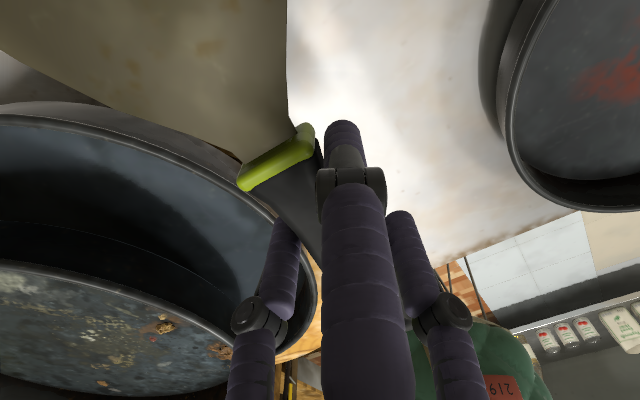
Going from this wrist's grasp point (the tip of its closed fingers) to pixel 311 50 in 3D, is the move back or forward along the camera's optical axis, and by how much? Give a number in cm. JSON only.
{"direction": "forward", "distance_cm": 8.8}

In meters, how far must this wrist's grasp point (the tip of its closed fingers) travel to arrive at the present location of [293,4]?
0.150

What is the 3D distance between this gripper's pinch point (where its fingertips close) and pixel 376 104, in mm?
143

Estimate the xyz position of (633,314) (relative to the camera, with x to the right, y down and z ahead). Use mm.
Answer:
(1670, 610, 1689)

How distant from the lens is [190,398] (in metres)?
0.380

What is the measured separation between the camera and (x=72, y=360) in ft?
1.060

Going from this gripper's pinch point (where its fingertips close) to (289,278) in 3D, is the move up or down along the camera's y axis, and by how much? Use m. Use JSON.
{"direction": "down", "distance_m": 0.024}

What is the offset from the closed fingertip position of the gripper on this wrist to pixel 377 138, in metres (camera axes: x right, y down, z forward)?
(0.038, -0.057, 0.134)

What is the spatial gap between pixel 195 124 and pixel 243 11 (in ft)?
0.128

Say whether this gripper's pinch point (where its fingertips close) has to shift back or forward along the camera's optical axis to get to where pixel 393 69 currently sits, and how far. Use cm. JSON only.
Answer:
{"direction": "forward", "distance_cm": 9.8}

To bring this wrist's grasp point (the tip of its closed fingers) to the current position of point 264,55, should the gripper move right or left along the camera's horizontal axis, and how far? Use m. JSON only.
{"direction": "left", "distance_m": 0.026}

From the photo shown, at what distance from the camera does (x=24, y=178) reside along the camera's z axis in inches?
8.88

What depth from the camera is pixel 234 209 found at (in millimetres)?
248

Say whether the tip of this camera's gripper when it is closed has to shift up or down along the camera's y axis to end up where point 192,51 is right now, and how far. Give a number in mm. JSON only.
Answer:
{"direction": "up", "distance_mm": 49}

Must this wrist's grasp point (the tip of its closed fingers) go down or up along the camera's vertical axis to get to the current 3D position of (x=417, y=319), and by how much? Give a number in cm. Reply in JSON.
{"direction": "down", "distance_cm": 3.6}

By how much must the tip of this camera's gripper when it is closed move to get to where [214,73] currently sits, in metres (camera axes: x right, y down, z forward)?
(-0.042, -0.044, -0.034)

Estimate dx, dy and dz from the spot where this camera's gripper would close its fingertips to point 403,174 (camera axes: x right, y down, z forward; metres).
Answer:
(0.066, -0.029, 0.158)

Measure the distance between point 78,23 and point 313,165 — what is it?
0.078 meters

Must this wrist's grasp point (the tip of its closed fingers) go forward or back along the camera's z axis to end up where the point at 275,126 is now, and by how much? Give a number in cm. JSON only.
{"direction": "back", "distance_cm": 2.4}
